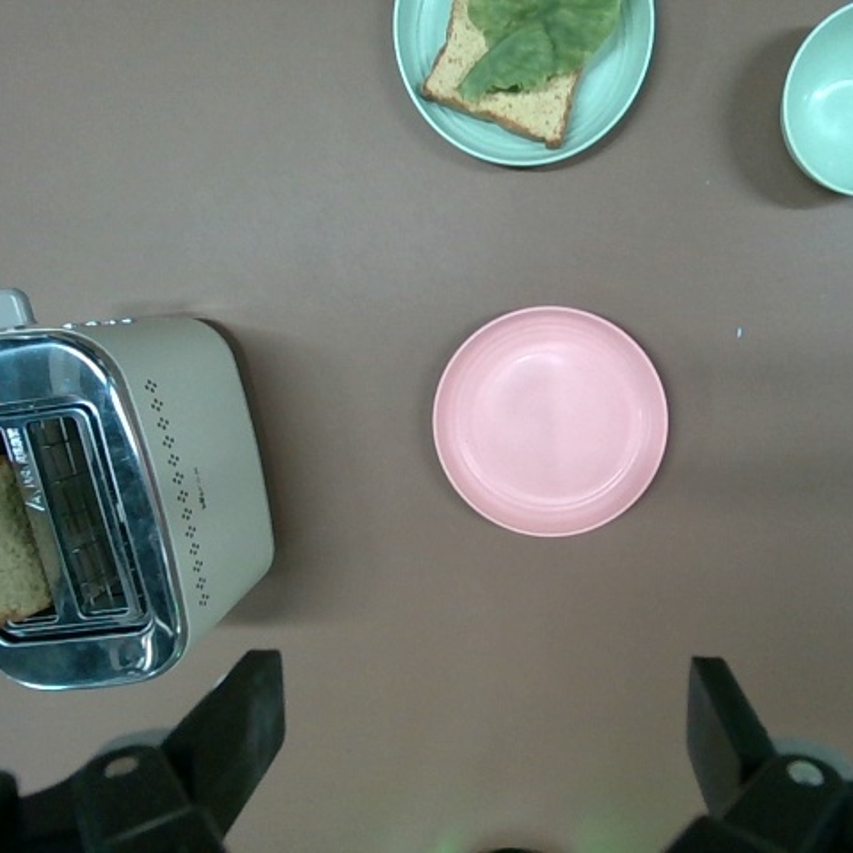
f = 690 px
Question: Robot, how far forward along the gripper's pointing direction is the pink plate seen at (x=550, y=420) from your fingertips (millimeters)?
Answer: about 445 mm

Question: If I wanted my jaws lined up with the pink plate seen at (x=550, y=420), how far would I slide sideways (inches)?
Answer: right: 1.1 in

